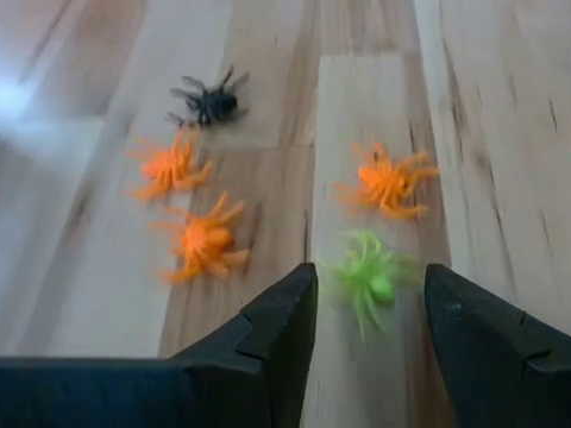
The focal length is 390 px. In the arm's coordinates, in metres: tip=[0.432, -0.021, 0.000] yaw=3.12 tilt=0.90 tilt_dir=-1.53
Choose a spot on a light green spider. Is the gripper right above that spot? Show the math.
Light green spider: pixel (366, 276)
Where the gripper would land: (376, 292)
Gap right in the picture: about -0.002 m
Gap up in the picture: about 0.005 m
Picture right, in the arm's axes = (cos(yaw), sin(yaw)) = (cos(3.12), sin(3.12)) = (-1.000, 0.022)
Picture up, in the arm's axes = (-sin(yaw), cos(yaw)) = (-0.022, -1.000)
Move = gap right * picture right + gap up * picture up = -0.002 * (-1.000, 0.022) + 0.005 * (-0.022, -1.000) = (0.002, -0.005) m
Goal = tip + move = (0.432, -0.021) + (0.002, -0.005) = (0.434, -0.026) m
Length of the move = sqrt(0.002^2 + (-0.005)^2) = 0.005 m
Lined up (within 0.02 m)? 0.005 < 0.02, so yes
